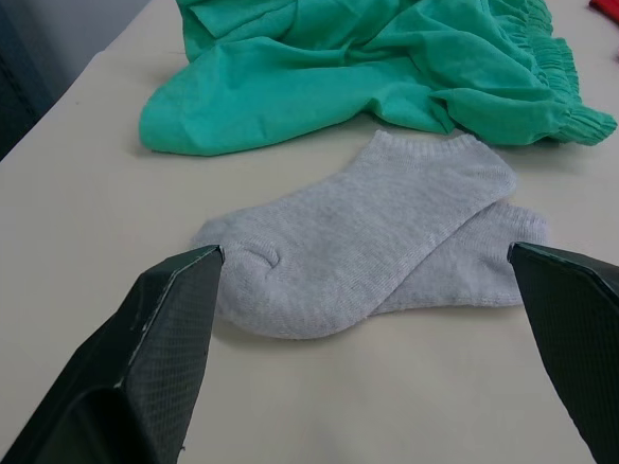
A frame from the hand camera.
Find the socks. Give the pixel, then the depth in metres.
column 364, row 239, 0.203 m
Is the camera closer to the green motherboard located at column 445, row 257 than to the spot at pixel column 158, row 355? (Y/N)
I'd need a view that shows the green motherboard, and this one doesn't.
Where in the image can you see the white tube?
This photo doesn't show any white tube.
